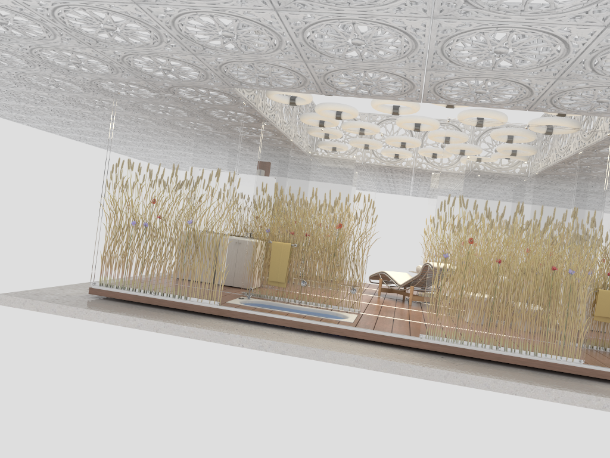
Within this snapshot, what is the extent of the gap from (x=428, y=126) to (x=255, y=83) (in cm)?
355

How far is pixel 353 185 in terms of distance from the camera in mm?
7630

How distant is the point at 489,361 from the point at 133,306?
4.46m

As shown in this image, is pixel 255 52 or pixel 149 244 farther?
pixel 149 244

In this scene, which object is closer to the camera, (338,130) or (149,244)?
(149,244)

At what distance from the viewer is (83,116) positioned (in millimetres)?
10805

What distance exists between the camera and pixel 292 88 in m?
6.49

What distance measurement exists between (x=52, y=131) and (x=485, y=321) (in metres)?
12.3

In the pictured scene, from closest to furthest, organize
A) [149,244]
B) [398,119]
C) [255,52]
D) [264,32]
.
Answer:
[264,32] → [255,52] → [149,244] → [398,119]

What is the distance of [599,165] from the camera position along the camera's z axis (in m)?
5.87

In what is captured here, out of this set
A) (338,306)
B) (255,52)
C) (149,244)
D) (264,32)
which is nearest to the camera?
(264,32)

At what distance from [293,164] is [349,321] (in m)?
2.51

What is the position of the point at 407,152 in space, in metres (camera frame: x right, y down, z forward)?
(2.27, -1.68, 11.68)

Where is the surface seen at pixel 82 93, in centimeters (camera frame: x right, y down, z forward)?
(-357, -216, 847)

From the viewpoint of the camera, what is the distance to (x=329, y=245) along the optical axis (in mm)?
7676

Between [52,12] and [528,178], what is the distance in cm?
520

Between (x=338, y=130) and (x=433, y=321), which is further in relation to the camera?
(x=338, y=130)

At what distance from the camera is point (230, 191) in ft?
21.9

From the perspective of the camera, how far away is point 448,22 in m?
4.00

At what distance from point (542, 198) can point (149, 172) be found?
4.82 m

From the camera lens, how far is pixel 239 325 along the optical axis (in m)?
6.41

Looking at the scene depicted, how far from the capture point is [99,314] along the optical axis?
6.23 meters

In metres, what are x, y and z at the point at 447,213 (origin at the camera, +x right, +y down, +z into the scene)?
(1.66, -0.18, 6.17)
